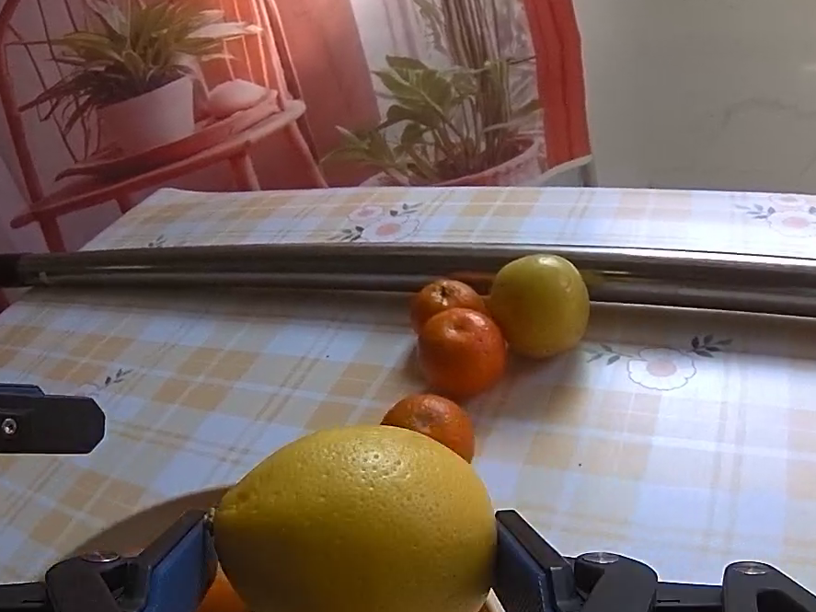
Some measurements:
**checking depth order, the bigger yellow-green fruit seen at <355, 540> or the green-yellow fruit seen at <539, 295> nearer the camera?**
The bigger yellow-green fruit.

**Before the grasp: does the green-yellow fruit seen at <539, 295> fit within a 0.7 inches grip aperture? Reply YES or NO.**
NO.

